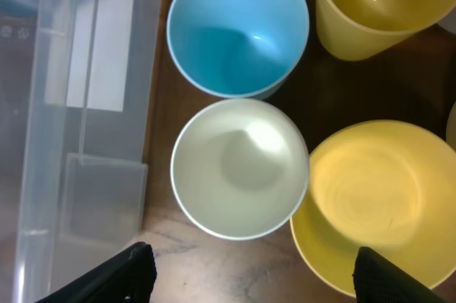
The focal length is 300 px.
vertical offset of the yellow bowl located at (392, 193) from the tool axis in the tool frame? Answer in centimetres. Down: 4.8cm
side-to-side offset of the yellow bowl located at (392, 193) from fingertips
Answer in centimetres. Right: 11.3cm
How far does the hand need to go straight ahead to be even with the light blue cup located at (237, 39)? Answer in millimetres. 185mm
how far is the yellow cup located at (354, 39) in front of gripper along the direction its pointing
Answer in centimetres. 11.6cm
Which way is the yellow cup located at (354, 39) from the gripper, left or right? Right
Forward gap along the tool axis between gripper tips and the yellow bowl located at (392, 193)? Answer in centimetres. 13.0cm
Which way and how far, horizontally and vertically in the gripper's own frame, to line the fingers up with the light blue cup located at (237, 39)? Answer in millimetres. Left: 11mm / up: 63mm
